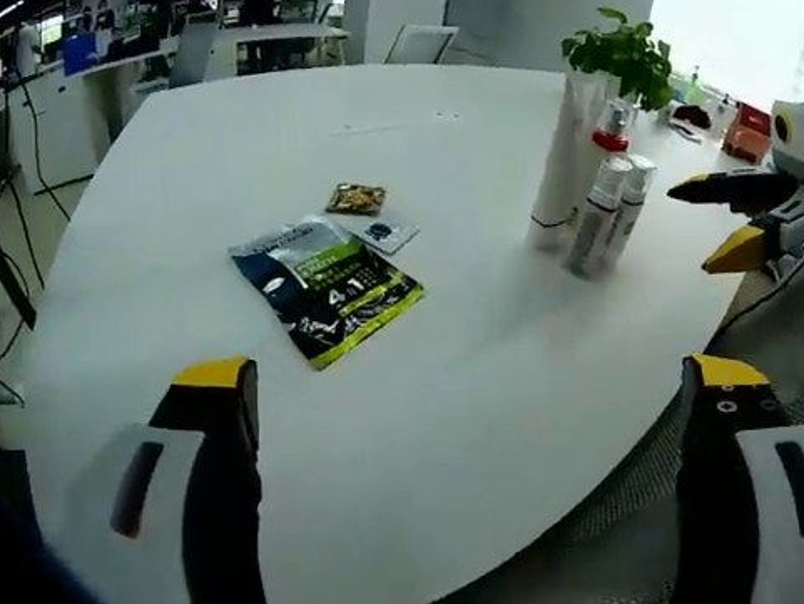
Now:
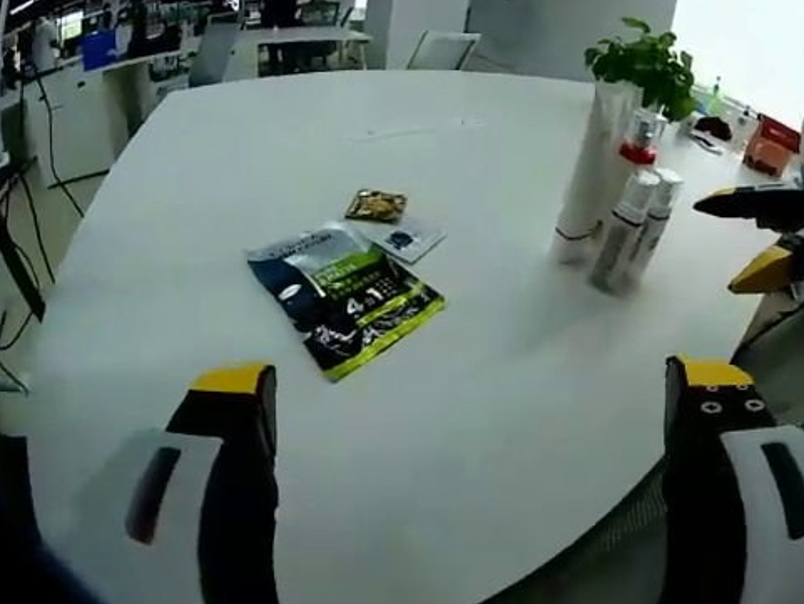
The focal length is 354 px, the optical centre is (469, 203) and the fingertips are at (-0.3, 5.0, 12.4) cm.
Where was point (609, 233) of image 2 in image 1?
[584, 219]
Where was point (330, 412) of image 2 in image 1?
[314, 400]
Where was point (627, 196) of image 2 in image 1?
[600, 182]
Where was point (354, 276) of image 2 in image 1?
[335, 267]
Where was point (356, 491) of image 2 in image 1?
[342, 476]
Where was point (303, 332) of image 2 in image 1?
[287, 323]
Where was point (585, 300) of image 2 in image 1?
[562, 285]
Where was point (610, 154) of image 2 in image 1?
[583, 142]
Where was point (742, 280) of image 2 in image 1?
[717, 259]
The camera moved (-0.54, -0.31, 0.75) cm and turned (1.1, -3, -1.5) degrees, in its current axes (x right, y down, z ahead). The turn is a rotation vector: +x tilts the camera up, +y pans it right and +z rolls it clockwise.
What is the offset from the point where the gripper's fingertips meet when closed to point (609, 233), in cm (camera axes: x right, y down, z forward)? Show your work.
In image 1: (584, 219)
Lens distortion: small
With the camera's turn undone = (584, 219) rotated by (-1.1, 3, 1.5) degrees = (604, 229)
Shift in x = 604 - 609 = -5 px, too small to triangulate
Depth ≈ 30.6 cm
Right of the camera ≈ 12.8 cm
Down from the camera ≈ 2.7 cm
From the fingertips = (right, down, depth) - fingertips = (12.8, 2.7, 30.6) - (-0.3, 5.0, 12.4) = (13.1, -2.3, 18.2) cm
Between the fingers? no
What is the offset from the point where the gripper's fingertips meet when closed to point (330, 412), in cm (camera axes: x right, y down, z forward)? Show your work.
In image 1: (314, 400)
Lens distortion: too large to triangulate
Depth ≈ 18.6 cm
Right of the camera ≈ -9.0 cm
Down from the camera ≈ 13.4 cm
From the fingertips = (right, down, depth) - fingertips = (-9.0, 13.4, 18.6) - (-0.3, 5.0, 12.4) = (-8.7, 8.4, 6.2) cm
Between the fingers? no
